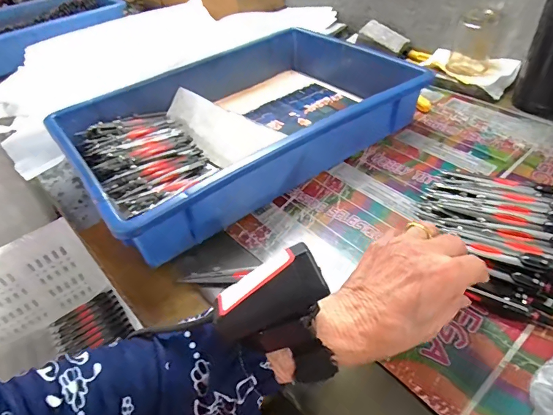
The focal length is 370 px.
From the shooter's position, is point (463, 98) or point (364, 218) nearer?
point (364, 218)

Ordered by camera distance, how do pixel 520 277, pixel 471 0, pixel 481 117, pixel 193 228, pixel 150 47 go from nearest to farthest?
pixel 520 277 → pixel 193 228 → pixel 481 117 → pixel 471 0 → pixel 150 47

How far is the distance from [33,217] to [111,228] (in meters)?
0.664

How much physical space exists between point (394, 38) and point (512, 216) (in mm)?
431

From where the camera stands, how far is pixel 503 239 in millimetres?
332

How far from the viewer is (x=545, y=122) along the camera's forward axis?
19.75 inches

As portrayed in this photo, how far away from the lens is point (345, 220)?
15.99 inches

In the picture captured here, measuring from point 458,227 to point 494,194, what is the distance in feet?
0.204

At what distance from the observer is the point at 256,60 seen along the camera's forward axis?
0.628 m

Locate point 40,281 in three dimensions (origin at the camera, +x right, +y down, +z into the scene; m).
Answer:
(-0.412, 0.128, 0.647)

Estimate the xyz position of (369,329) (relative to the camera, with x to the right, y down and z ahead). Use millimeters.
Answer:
(58, 77, 235)

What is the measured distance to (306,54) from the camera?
0.642 m

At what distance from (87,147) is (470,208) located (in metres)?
0.442

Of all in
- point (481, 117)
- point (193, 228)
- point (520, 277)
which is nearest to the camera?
point (520, 277)

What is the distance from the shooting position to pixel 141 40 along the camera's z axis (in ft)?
2.818

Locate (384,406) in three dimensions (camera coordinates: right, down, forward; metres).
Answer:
(0.078, 0.143, 0.270)

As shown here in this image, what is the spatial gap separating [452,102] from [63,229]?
649 mm

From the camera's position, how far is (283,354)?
231mm

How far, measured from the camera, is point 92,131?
488mm

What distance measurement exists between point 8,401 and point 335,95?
0.543 metres

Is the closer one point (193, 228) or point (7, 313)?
point (193, 228)

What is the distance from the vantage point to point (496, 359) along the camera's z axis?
0.285 meters

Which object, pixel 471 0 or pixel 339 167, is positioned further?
pixel 471 0
